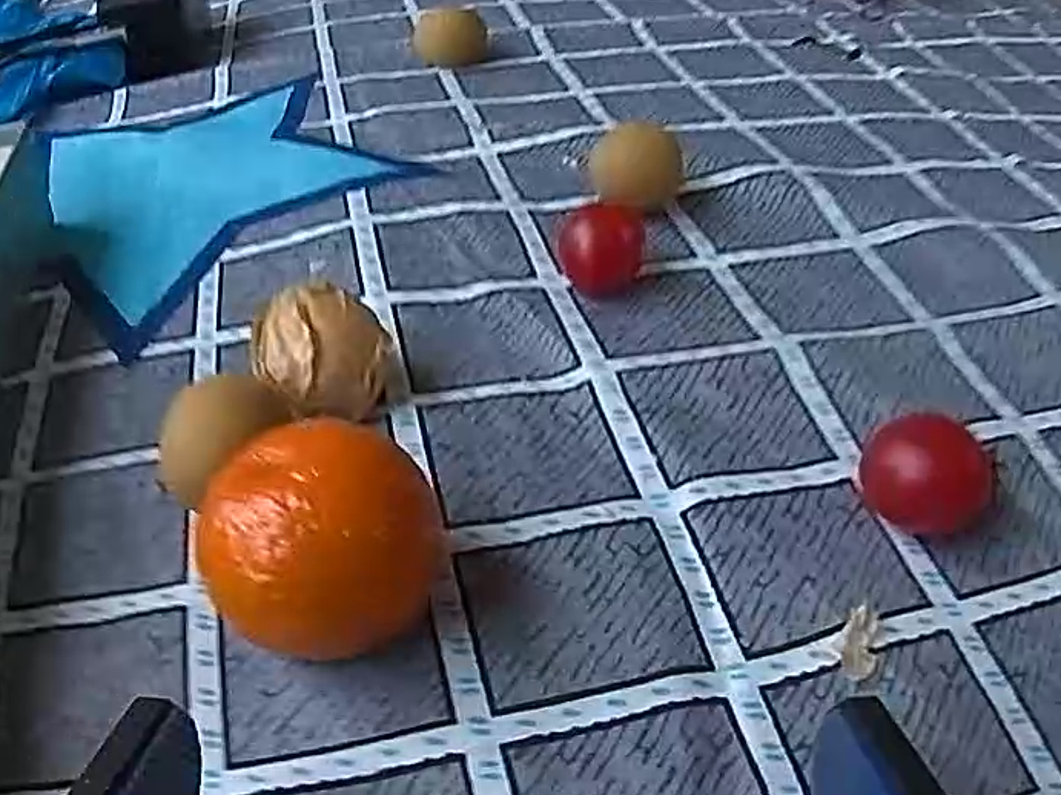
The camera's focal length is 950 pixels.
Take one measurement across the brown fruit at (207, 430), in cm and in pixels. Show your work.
Actual span ~ 2.6 cm
Edge pixels: (159, 476), (261, 381)
Apparent span = sqrt((261 - 159)**2 + (476 - 381)**2) = 139 px
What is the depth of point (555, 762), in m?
0.136
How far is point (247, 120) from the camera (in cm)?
31.0
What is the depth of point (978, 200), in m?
0.257
